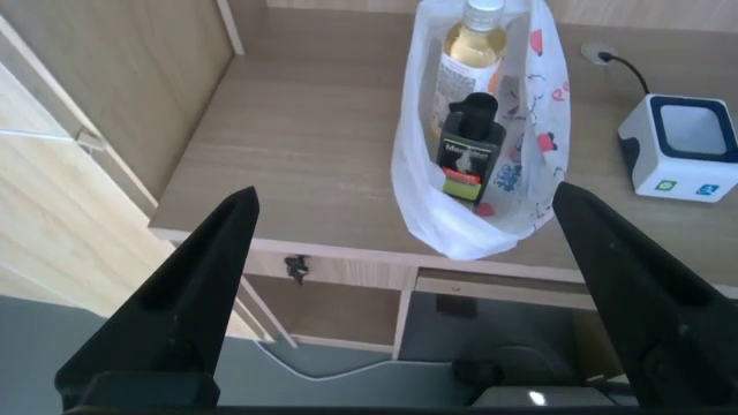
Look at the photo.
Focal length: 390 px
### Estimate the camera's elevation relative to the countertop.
The camera is at 15 inches.

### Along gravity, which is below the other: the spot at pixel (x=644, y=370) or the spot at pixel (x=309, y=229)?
It's the spot at pixel (x=309, y=229).

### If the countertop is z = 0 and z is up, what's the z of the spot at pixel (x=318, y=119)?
Its height is 0 inches.

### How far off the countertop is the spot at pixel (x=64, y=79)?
Its height is 6 inches.

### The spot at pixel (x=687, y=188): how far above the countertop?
It's 1 inch up.

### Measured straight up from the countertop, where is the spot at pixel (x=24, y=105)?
Its height is 6 inches.

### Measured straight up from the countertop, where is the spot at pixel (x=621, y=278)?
Its height is 12 inches.

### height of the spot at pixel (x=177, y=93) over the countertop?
Its height is 2 inches.

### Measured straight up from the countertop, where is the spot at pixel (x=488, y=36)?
It's 6 inches up.

